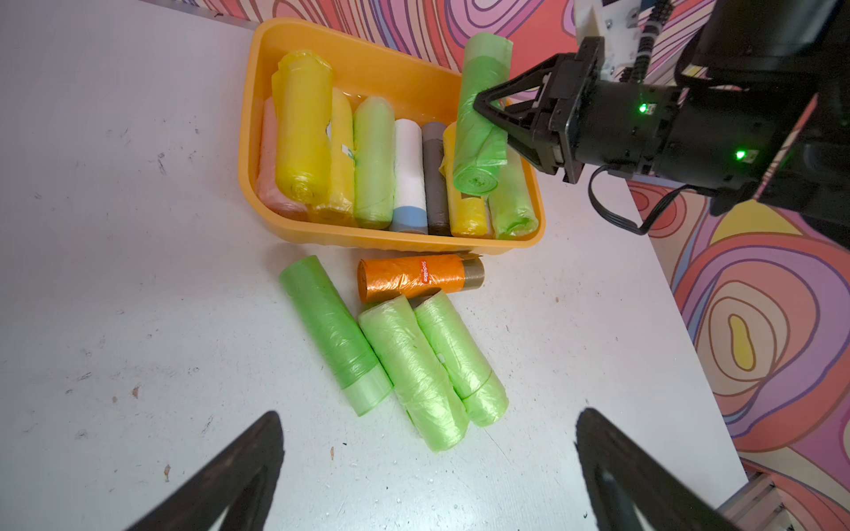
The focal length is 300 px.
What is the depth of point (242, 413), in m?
0.256
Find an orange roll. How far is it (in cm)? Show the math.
Location: (413, 278)
Endpoints: (419, 256), (421, 295)
Size in pixels = √((421 - 419)² + (295 - 256)²) = 39 px
Real size ≈ 4.1 cm
Depth = focal length × real size / size in pixels = 300 × 4.1 / 39 = 31.5 cm
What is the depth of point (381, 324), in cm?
28.2
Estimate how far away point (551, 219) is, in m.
0.510
